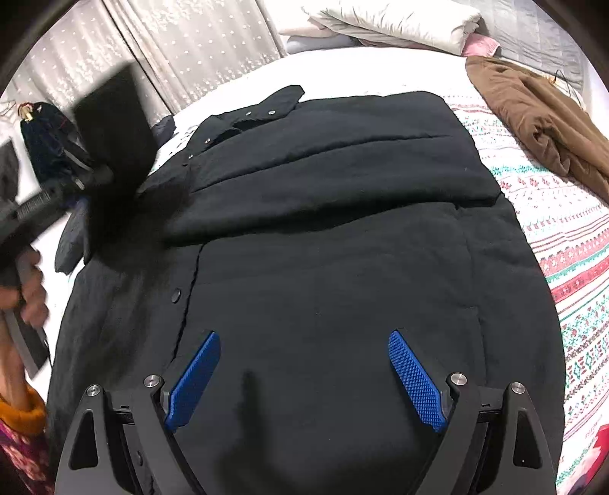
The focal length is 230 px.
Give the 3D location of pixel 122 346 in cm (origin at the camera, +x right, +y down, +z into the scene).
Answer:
(-18.4, 8.1, 17.4)

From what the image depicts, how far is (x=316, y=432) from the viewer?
10.7 cm

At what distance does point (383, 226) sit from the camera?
16.3 cm

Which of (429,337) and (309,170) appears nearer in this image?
(429,337)

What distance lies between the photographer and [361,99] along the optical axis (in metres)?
0.273

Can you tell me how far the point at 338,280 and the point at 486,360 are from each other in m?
0.109

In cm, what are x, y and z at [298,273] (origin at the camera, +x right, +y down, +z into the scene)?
(-0.5, 0.5, 16.8)

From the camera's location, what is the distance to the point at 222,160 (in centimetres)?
26.0

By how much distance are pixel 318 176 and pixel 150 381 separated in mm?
181

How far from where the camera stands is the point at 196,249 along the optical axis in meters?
0.215

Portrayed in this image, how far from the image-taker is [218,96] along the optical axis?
77.0cm

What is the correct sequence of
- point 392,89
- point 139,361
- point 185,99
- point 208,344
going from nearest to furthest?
point 208,344
point 139,361
point 392,89
point 185,99

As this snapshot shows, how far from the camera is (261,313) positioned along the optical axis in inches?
6.28

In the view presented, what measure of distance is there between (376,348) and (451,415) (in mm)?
73

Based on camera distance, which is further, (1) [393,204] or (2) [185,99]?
(2) [185,99]

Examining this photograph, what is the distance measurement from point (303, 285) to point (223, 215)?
4.25 inches

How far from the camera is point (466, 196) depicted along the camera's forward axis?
0.149m

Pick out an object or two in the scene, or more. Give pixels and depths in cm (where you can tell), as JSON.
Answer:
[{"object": "bed", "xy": [570, 243]}, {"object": "brown garment", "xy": [540, 114]}, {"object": "black coat", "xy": [323, 266], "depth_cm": 16.5}, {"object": "curtain", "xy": [198, 45]}]
